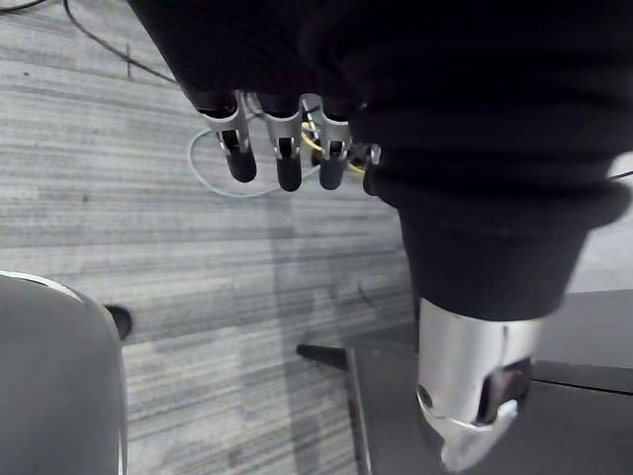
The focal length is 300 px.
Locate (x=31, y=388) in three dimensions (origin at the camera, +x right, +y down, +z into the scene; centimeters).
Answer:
(-10.9, 5.2, 10.8)

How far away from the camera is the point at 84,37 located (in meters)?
0.577

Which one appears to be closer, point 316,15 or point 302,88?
point 316,15

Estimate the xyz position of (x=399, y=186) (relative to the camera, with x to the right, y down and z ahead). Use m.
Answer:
(0.012, -0.010, 0.050)

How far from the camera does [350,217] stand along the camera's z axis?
2.722 ft

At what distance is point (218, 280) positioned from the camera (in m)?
0.615

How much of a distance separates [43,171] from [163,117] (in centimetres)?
23.6

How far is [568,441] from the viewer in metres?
0.209

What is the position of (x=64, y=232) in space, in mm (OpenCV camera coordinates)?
(-440, -26, 500)

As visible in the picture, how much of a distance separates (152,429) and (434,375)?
61.4cm

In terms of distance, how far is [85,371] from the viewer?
13.7cm

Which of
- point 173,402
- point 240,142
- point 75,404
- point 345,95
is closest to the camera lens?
point 345,95

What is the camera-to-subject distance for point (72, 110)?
543 millimetres

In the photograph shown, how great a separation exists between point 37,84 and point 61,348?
651mm

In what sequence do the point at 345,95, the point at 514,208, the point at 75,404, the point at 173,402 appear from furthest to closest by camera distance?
the point at 173,402 → the point at 75,404 → the point at 345,95 → the point at 514,208

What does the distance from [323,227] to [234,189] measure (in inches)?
9.38

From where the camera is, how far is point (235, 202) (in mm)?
669

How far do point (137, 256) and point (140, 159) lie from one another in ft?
0.635

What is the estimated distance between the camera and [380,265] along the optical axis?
0.850 meters

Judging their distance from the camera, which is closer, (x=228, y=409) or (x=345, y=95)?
(x=345, y=95)

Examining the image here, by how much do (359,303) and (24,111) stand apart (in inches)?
30.42

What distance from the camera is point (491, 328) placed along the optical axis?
5.3 cm

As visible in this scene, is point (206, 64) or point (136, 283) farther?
point (136, 283)
